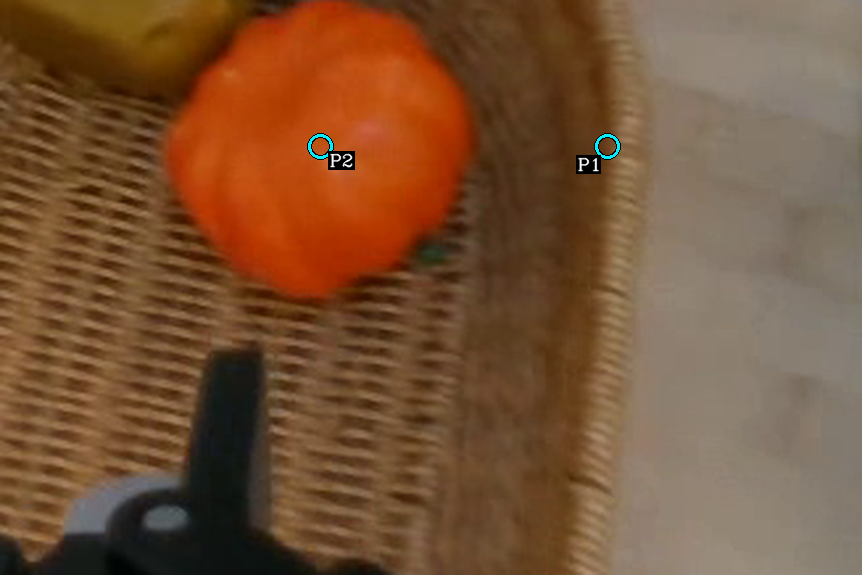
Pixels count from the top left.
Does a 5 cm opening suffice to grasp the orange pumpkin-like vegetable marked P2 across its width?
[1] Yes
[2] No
2

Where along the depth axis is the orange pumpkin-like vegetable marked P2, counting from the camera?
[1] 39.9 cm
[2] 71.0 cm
1

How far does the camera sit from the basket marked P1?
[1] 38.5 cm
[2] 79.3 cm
1

